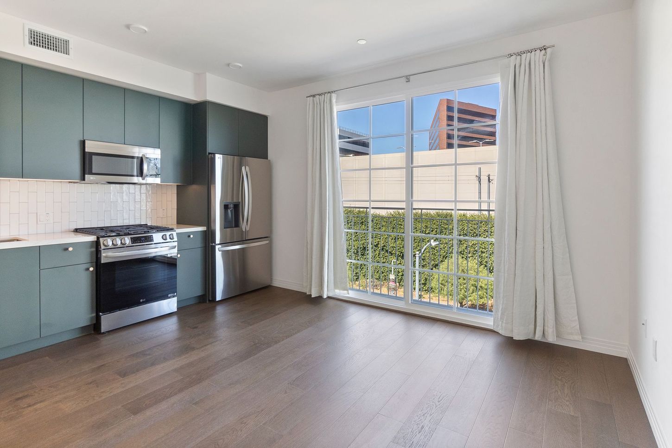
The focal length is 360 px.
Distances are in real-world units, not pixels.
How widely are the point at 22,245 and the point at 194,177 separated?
1.86m

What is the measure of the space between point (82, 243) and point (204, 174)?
4.81 ft

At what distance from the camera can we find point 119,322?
3.39m

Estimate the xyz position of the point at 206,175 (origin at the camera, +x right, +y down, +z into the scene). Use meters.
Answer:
(-1.52, -0.56, 4.21)

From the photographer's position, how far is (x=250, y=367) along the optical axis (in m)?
2.65

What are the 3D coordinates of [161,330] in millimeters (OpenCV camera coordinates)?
(-1649, 1003, 3402)

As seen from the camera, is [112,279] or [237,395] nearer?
[237,395]

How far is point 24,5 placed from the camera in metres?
2.66

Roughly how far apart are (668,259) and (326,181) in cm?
313

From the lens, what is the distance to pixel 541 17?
9.35 ft

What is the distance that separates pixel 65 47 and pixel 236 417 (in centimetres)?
333

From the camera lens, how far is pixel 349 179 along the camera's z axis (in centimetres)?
442

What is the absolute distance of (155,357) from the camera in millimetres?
2811

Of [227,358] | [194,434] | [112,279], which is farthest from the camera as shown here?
[112,279]

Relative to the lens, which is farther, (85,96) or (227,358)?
(85,96)

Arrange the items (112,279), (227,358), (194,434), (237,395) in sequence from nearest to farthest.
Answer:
(194,434) < (237,395) < (227,358) < (112,279)

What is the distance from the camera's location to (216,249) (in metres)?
4.24

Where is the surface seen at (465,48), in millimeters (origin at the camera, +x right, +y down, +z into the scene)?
(1229, -1672, 3428)

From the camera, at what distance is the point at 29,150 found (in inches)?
121

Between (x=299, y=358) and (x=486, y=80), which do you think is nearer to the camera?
(x=299, y=358)

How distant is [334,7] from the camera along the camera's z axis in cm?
273

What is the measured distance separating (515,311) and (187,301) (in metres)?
3.45

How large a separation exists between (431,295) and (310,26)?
9.44 feet
